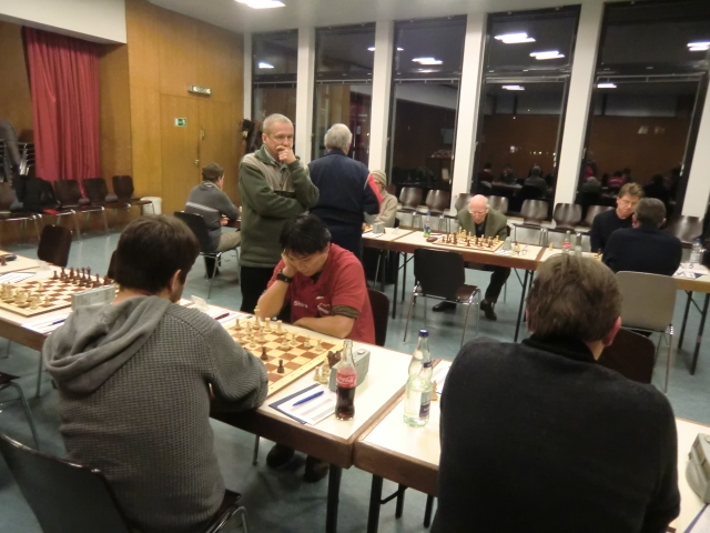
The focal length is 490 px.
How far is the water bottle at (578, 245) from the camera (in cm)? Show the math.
Edges: (578, 232), (577, 255)
Actual span ≈ 19.9 cm
Span in the image = √((578 - 577)² + (255 - 232)²) = 23 px
Distance = focal length · actual span / span in the image = 490 · 19.9 / 23 = 424.0 cm
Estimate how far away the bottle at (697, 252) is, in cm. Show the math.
Edges: (699, 238), (694, 263)
Actual span ≈ 21.7 cm
Span in the image = √((699 - 694)² + (263 - 238)²) = 25 px
Distance = focal length · actual span / span in the image = 490 · 21.7 / 25 = 425.3 cm
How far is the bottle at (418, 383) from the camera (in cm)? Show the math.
Edges: (426, 329), (414, 426)
Actual span ≈ 28.5 cm
Span in the image = √((426 - 414)² + (426 - 329)²) = 98 px
Distance = focal length · actual span / span in the image = 490 · 28.5 / 98 = 142.5 cm
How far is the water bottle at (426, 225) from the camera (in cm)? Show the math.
Edges: (426, 213), (427, 237)
Actual span ≈ 23.1 cm
Span in the image = √((427 - 426)² + (237 - 213)²) = 24 px
Distance = focal length · actual span / span in the image = 490 · 23.1 / 24 = 471.6 cm
